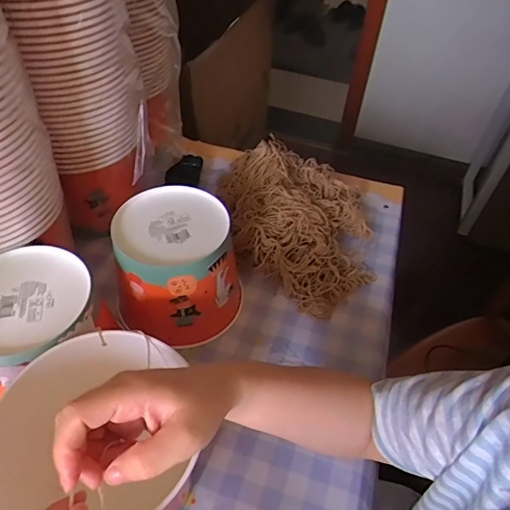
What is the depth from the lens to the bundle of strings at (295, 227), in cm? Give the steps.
Edges: (233, 161), (367, 284)
True size parallel to the image plane ~ 26.9 cm
Size in the image = sqrt((367 - 233)**2 + (284 - 161)**2) = 182 px
Focal length ~ 440 px
Distance = focal length * true size / size in the image = 440 * 26.9 / 182 = 65.0 cm
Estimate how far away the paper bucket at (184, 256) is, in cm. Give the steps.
Edges: (176, 185), (176, 348)
True size parallel to the image plane ~ 19.6 cm
Size in the image = 348 - 185 = 163 px
Distance = focal length * true size / size in the image = 440 * 19.6 / 163 = 52.9 cm
